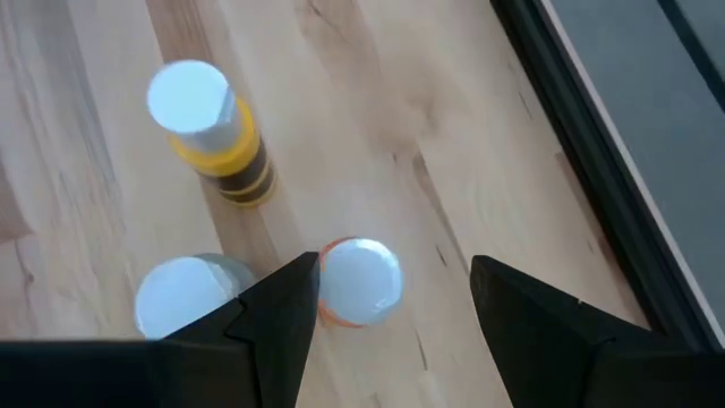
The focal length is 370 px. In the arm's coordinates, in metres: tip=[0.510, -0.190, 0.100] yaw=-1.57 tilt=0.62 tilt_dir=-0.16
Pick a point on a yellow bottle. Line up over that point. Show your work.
Yellow bottle: pixel (212, 128)
Going straight down, the gripper lands at: (393, 271)
Gap right in the image ≈ -0.061 m
Gap up in the image ≈ 0.046 m
Image right, in the arm's axes = (cos(yaw), sin(yaw)) = (cos(-1.57), sin(-1.57)) = (0.001, -1.000)
Image up, in the arm's axes = (-sin(yaw), cos(yaw)) = (1.000, 0.001)
Move = gap right × image right + gap up × image up = -0.061 × (0.001, -1.000) + 0.046 × (1.000, 0.001) = (0.046, 0.061) m
Goal = tip + move = (0.510, -0.190) + (0.046, 0.061) = (0.556, -0.129) m
Distance to move = √(0.046² + 0.061²) = 0.076 m
Lined up to begin with (within 0.02 m)? 0.076 ≥ 0.02, so no
